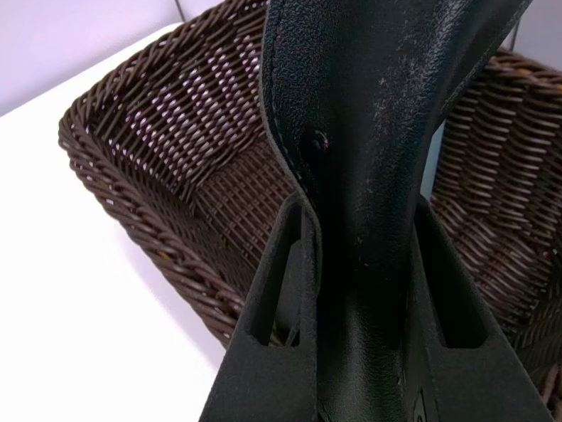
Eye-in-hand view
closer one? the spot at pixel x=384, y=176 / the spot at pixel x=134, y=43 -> the spot at pixel x=384, y=176
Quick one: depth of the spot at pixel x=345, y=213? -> 8.8cm
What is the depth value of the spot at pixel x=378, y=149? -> 8.1cm
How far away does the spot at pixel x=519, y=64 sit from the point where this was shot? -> 22.6cm
